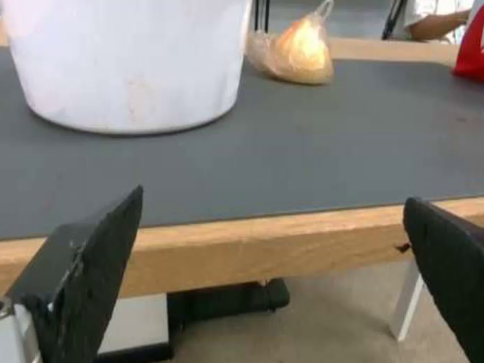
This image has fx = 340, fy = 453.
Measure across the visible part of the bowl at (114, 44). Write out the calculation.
True span ≈ 18.3 cm
Edge pixels: (8, 44), (245, 44)
Apparent span = 245 − 8 = 237 px
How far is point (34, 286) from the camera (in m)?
0.078
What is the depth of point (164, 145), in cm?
26.0
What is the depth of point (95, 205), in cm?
19.5
